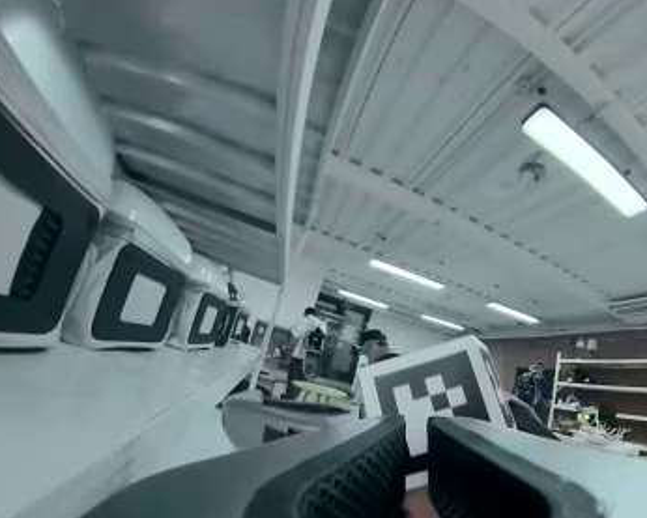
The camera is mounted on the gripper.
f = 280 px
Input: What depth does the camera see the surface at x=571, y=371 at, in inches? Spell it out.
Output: One hundred thirty-three inches.
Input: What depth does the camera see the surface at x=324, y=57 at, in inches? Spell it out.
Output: Twenty-nine inches.
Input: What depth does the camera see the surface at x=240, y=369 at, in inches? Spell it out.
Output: Thirty-two inches.
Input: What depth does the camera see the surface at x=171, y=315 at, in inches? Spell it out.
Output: Twenty-three inches.
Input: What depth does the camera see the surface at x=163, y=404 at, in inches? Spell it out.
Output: Twelve inches.
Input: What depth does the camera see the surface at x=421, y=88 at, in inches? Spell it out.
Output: Sixty-nine inches.
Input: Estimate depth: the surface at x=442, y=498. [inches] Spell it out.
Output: Three inches.
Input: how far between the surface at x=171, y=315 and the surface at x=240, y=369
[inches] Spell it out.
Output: Twelve inches.
